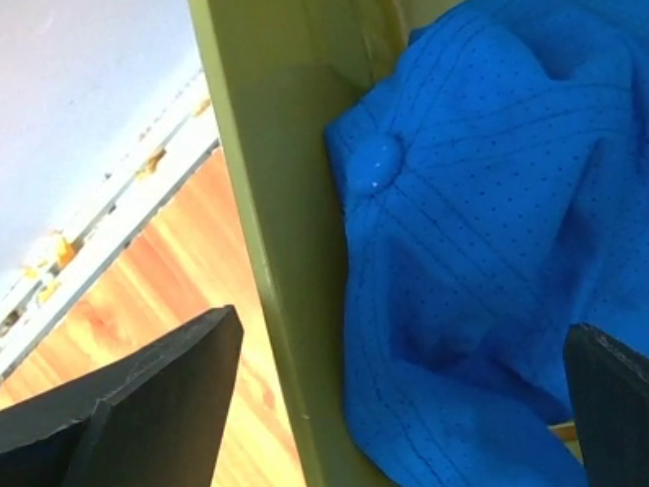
<question>What is the depth value of the spot at pixel (403,416)? Give it in cm. Answer in a sentence.</question>
<answer>Seen from the camera, the spot at pixel (403,416) lies at a depth of 15.1 centimetres.</answer>
<question>If you measured straight from the spot at pixel (5,106) to the spot at pixel (403,416) with a ruler, what would you get? Give it in cm. Answer in a sentence.</question>
<answer>A string stretched from the spot at pixel (5,106) to the spot at pixel (403,416) would measure 25.7 centimetres.</answer>
<question>Looking at this photo, is the spot at pixel (514,429) or the spot at pixel (493,202) farther from where the picture was taken? Answer in a sentence.</question>
<answer>Comparing the spot at pixel (514,429) with the spot at pixel (493,202), the object at greater depth is the spot at pixel (514,429).</answer>
<question>Which of the spot at pixel (364,455) and the spot at pixel (5,106) is at the greater distance from the camera? Answer in a sentence.</question>
<answer>Between the spot at pixel (364,455) and the spot at pixel (5,106), the one lying at greater depth is the spot at pixel (5,106).</answer>
